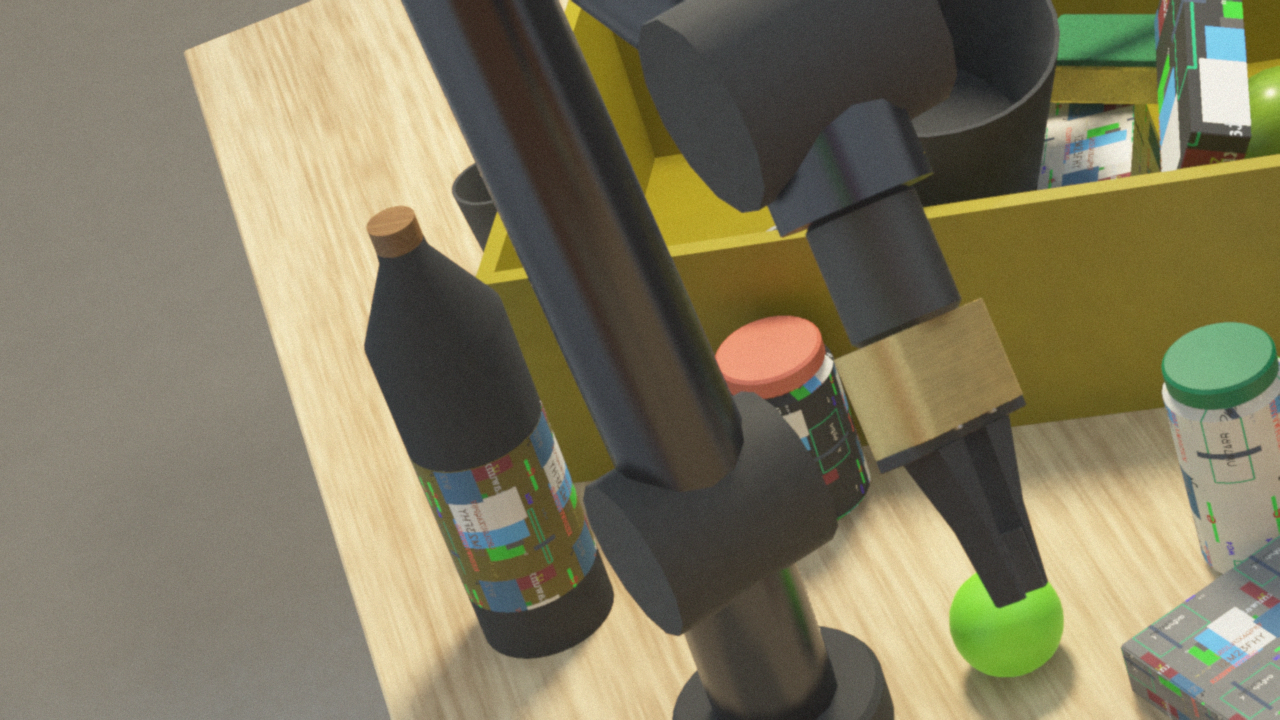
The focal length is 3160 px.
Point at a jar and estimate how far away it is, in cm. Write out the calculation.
Pixel: (1227, 436)
Edges: (1220, 323), (1220, 571)
Apparent size = 571 - 323 = 248 px
Physical size ≈ 15.1 cm
Depth = focal length × physical size / apparent size = 3160 × 15.1 / 248 = 192.4 cm
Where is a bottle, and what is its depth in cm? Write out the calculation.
Pixel: (482, 446)
Edges: (409, 457), (540, 402)
Apparent size = √((540 - 409)² + (457 - 402)²) = 142 px
Physical size ≈ 8.6 cm
Depth = focal length × physical size / apparent size = 3160 × 8.6 / 142 = 191.4 cm
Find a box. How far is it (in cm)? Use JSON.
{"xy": [1201, 83], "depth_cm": 194.0}
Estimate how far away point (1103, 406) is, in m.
2.02
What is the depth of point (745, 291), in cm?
200.8
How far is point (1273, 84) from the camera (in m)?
2.13
